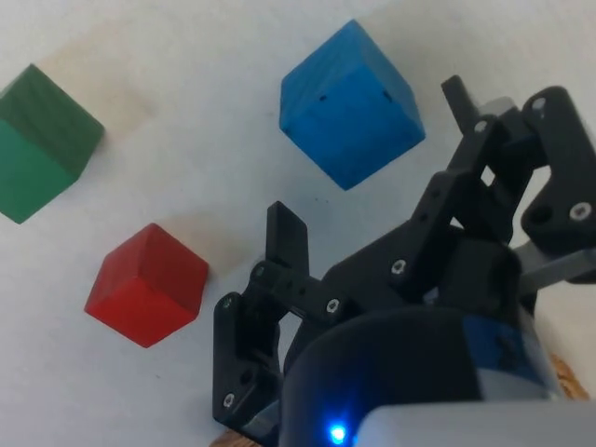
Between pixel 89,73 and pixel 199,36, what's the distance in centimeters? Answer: 6.3 centimeters
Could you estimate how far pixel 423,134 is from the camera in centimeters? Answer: 26.0 centimeters
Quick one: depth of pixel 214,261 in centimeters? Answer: 38.6 centimeters
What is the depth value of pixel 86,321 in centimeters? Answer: 42.9 centimeters
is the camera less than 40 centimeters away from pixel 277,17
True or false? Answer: true
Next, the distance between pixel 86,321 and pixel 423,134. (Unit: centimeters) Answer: 29.7 centimeters
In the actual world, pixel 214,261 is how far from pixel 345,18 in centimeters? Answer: 18.4 centimeters
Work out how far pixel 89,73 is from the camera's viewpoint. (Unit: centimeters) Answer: 29.7 centimeters
